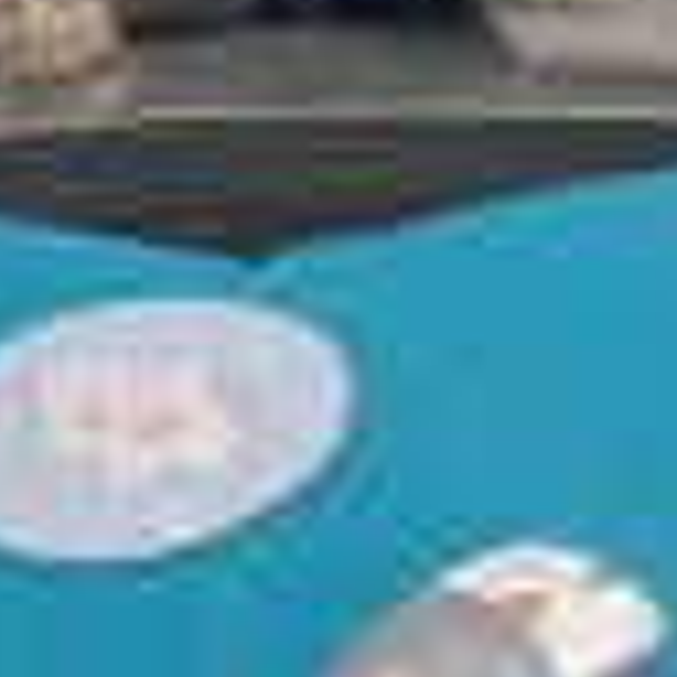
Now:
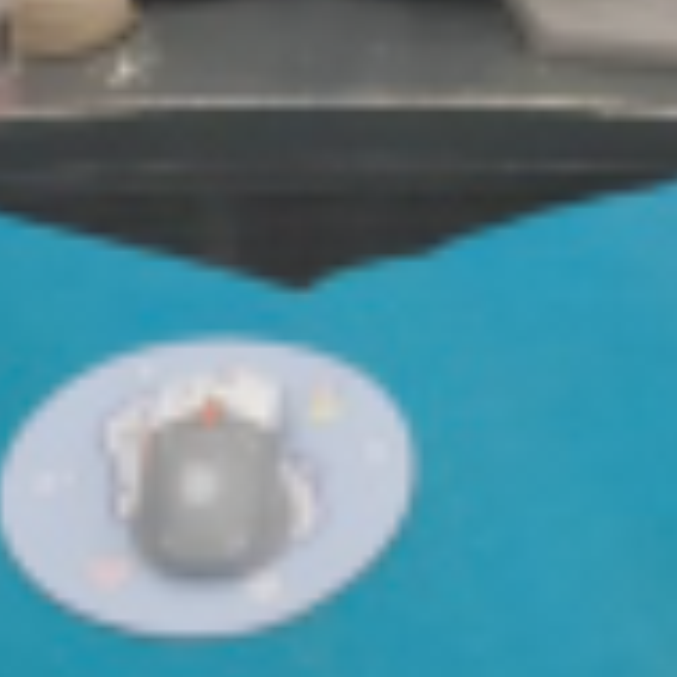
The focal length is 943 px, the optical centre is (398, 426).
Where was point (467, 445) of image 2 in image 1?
[417, 390]
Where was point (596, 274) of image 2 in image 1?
[567, 243]
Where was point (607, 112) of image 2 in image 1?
[588, 117]
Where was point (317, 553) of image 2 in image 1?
[242, 487]
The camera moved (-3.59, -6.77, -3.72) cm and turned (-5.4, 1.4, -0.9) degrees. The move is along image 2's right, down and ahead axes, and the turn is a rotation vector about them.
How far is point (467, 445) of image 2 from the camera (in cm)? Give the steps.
Match in image 1: (417, 390)
Lens distortion: small
Corrected for the turn = (417, 390) rotated by (5.4, -1.4, 0.9) degrees = (395, 301)
Shift in y = 301 - 445 = -144 px
Pixels from centre = 301 - 426 = -125 px
Depth = (focal length × move down - pixels from centre × move ahead) / shift = (943 × (-6.77) - (-125) × (-3.72)) / (-144) = (-6384.11 - 465) / (-144) = -6849.11 / (-144) = 47.6 cm
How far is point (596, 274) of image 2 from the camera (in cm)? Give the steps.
Match in image 1: (567, 243)
Lens distortion: small
Corrected for the turn = (567, 243) rotated by (5.4, -1.4, 0.9) degrees = (551, 152)
Shift in y = 152 - 274 = -122 px
Pixels from centre = 152 - 426 = -274 px
Depth = (focal length × move down - pixels from centre × move ahead) / shift = (943 × (-6.77) - (-274) × (-3.72)) / (-122) = (-6384.11 - 1019.28) / (-122) = -7403.39 / (-122) = 60.7 cm
